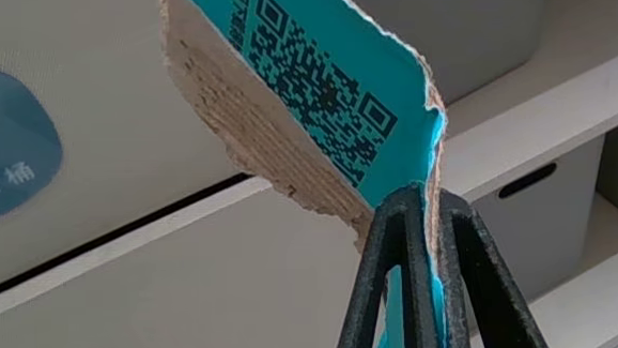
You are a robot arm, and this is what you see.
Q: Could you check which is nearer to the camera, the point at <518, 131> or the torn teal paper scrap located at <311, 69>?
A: The torn teal paper scrap located at <311, 69>
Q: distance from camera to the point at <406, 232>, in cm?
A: 11.5 centimetres
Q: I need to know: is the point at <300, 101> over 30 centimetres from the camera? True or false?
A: False
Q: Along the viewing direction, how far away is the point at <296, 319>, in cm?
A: 55.1 centimetres
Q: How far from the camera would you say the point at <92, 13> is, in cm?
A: 36.7 centimetres
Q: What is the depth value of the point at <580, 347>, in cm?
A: 89.8 centimetres
